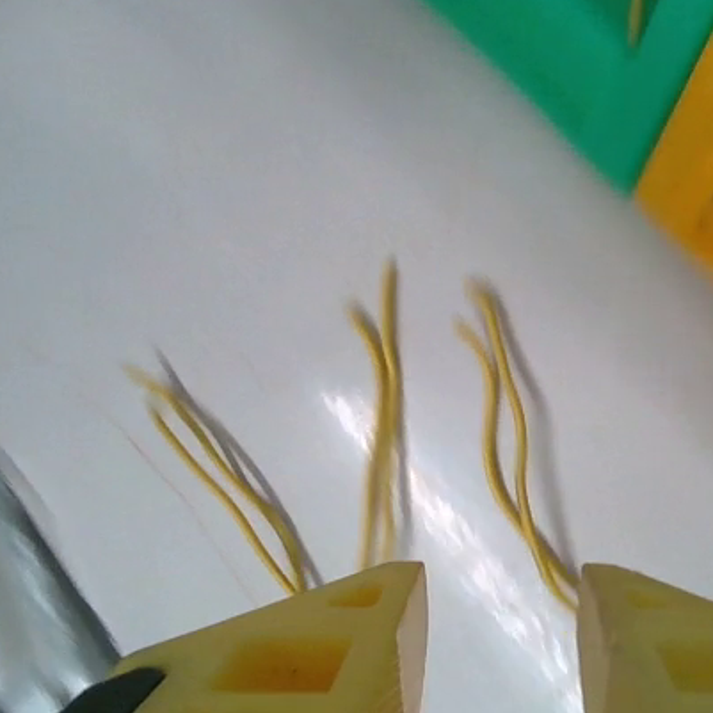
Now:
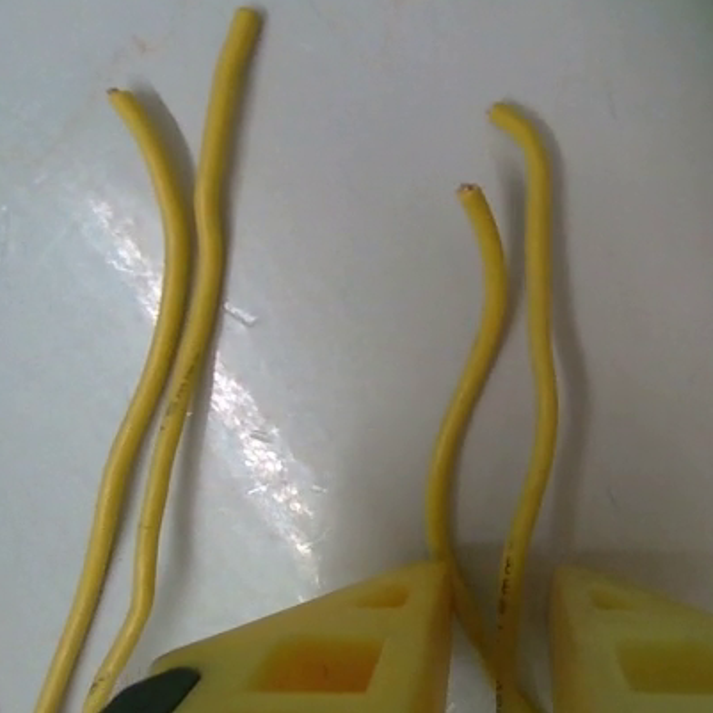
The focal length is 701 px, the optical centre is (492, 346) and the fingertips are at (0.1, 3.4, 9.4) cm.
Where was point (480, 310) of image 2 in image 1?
[483, 377]
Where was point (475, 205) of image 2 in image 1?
[463, 328]
